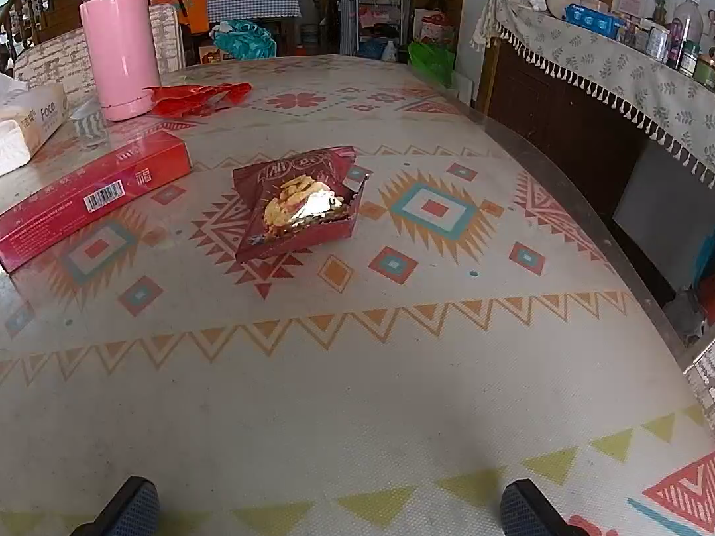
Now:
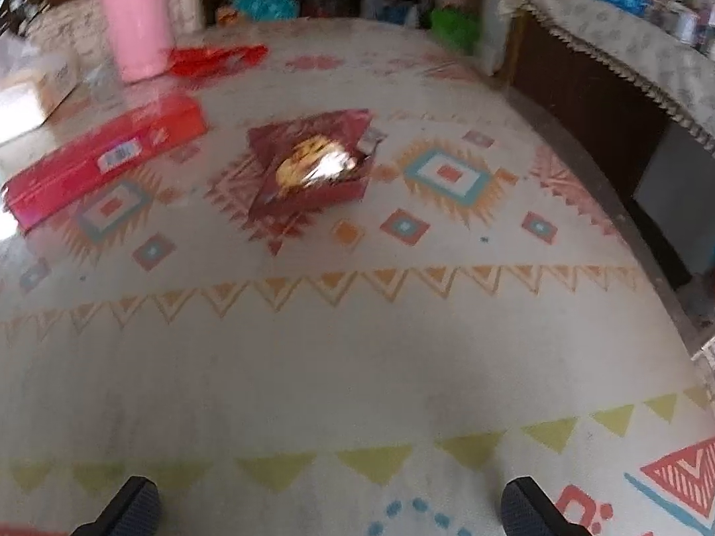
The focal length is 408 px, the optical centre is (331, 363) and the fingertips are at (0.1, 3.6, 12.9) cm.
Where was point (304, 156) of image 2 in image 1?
[291, 196]
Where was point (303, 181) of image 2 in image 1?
[291, 221]
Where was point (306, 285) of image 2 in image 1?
[297, 327]
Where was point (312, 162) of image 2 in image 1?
[298, 201]
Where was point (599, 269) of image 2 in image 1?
[589, 296]
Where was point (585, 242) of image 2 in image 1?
[573, 269]
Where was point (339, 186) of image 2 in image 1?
[327, 225]
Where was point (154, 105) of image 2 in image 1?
[138, 145]
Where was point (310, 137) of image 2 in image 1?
[295, 176]
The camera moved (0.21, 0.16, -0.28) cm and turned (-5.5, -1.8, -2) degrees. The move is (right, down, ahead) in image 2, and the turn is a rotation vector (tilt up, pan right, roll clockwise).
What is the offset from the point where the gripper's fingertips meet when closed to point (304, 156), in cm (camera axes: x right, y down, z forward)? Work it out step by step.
In image 1: (291, 196)
Lens distortion: too large to triangulate
Estimated depth ≈ 15.0 cm
Right of the camera ≈ -1.1 cm
Down from the camera ≈ -8.4 cm
From the fingertips = (right, down, depth) − fingertips = (-1.1, -8.4, 15.0) − (0.1, 3.6, 12.9) = (-1.2, -12.0, 2.1) cm
Would the fingertips close on that exact spot? no
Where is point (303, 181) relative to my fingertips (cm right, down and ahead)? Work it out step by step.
In image 1: (291, 221)
Lens distortion: small
With the camera's turn undone = (291, 221) rotated by (5.5, 1.8, 2) degrees = (308, 175)
Disparity in y = 175 − 181 = -6 px, too small to triangulate
Estimated depth ≈ 15.1 cm
Right of the camera ≈ -1.1 cm
Down from the camera ≈ -7.3 cm
From the fingertips = (right, down, depth) − fingertips = (-1.1, -7.3, 15.1) − (0.1, 3.6, 12.9) = (-1.2, -10.9, 2.2) cm
Would the fingertips close on that exact spot? no
